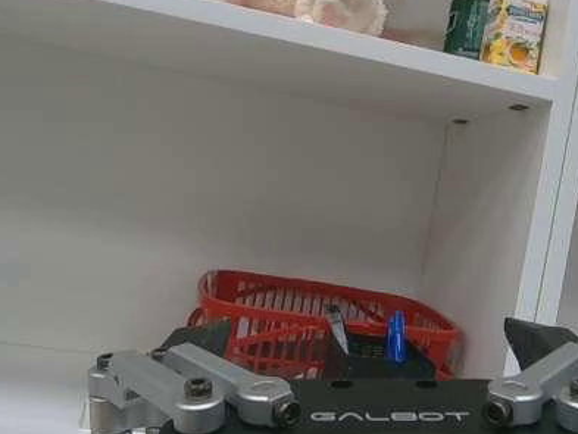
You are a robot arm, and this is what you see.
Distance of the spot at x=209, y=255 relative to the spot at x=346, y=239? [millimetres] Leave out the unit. 159
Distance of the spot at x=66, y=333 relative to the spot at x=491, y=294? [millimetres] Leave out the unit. 456
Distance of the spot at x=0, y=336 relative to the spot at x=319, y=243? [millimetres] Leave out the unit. 362
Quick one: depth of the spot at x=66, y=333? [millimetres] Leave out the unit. 660
